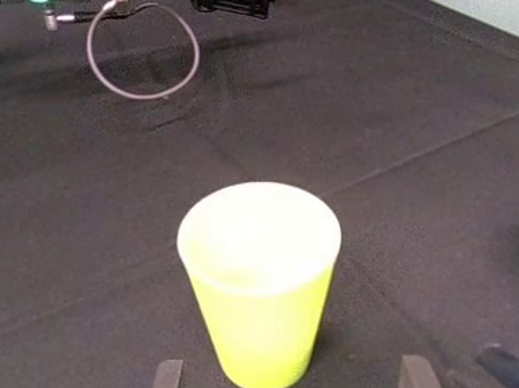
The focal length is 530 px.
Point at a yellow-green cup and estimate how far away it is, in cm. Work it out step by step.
Pixel: (258, 241)
Opposite edges: (224, 373), (273, 184)
Apparent size = √((273 - 224)² + (373 - 184)²) = 195 px
Real size ≈ 9.0 cm
Depth = focal length · real size / apparent size = 530 · 9.0 / 195 = 24.5 cm
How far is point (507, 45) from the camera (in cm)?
52.1
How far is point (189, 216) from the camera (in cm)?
21.6
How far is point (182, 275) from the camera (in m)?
0.303
